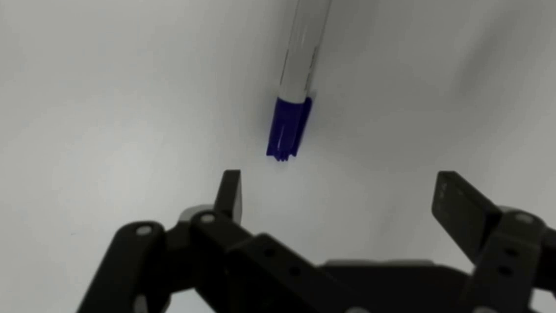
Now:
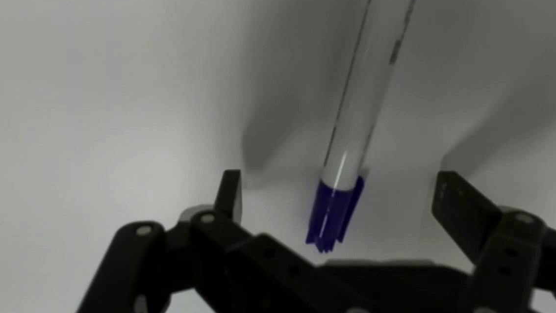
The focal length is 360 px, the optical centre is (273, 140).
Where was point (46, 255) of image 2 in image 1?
[37, 180]
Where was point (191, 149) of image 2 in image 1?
[171, 75]
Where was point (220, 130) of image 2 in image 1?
[196, 57]
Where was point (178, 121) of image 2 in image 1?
[161, 49]
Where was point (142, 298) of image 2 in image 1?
on the gripper
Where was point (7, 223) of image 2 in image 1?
[3, 148]
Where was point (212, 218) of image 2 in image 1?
on the gripper
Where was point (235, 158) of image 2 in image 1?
[208, 83]
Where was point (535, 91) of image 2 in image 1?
[438, 26]
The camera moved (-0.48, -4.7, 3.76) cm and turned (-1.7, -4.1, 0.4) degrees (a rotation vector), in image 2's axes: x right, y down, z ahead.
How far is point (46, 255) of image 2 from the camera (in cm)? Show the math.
In image 1: (37, 180)
Lens distortion: small
Without the rotation = (37, 180) rotated by (1.7, 4.1, -0.4) degrees = (73, 169)
Disparity in y = 169 - 255 = -86 px
Pixels from centre = 169 - 140 = 29 px
Depth = (focal length * move down - pixels from centre * move ahead) / disparity = (360 * (-4.7) - 29 * 3.76) / (-86) = (-1692 - 109.04) / (-86) = -1801.04 / (-86) = 20.9 cm
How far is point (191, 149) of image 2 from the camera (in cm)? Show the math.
In image 1: (171, 75)
Lens distortion: small
Without the rotation = (171, 75) rotated by (1.7, 4.1, -0.4) degrees = (197, 66)
Disparity in y = 66 - 149 = -83 px
Pixels from centre = 66 - 140 = -74 px
Depth = (focal length * move down - pixels from centre * move ahead) / disparity = (360 * (-4.7) - (-74) * 3.76) / (-83) = (-1692 - (-278.24)) / (-83) = -1413.76 / (-83) = 17.0 cm
